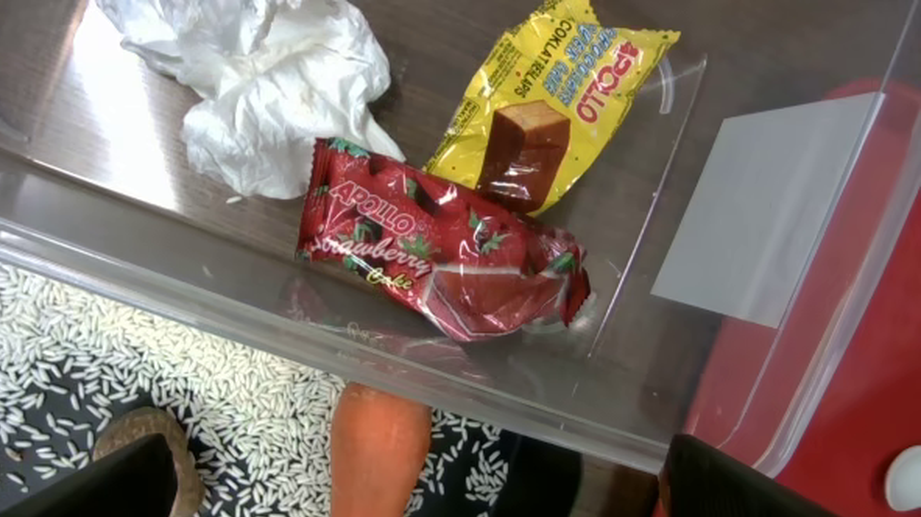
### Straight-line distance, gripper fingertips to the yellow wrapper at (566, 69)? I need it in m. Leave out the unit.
0.154

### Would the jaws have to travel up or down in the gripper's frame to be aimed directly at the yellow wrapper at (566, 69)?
up

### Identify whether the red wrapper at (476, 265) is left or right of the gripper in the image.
right

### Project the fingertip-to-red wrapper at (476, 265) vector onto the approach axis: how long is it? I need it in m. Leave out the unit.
0.099

